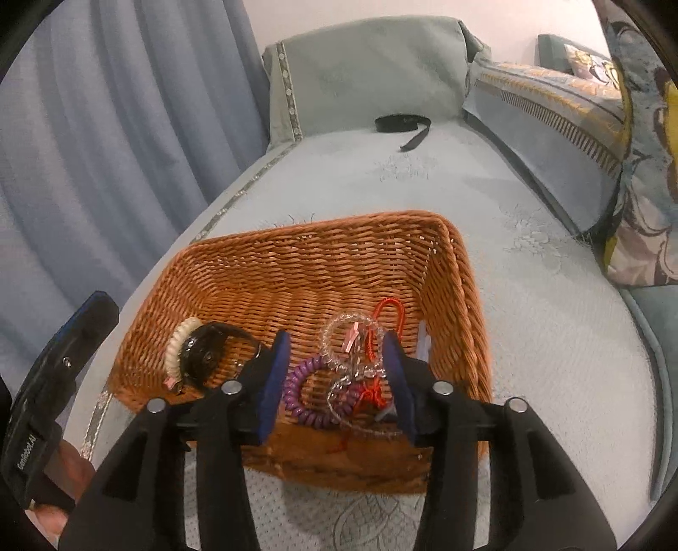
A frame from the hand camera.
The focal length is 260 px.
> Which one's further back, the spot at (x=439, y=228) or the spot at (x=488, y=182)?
Looks like the spot at (x=488, y=182).
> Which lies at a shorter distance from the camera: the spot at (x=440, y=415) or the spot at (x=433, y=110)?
Looks like the spot at (x=440, y=415).
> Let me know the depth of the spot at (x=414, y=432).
I'd estimate 6.4 cm.
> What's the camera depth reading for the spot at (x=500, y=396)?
14.8 cm.
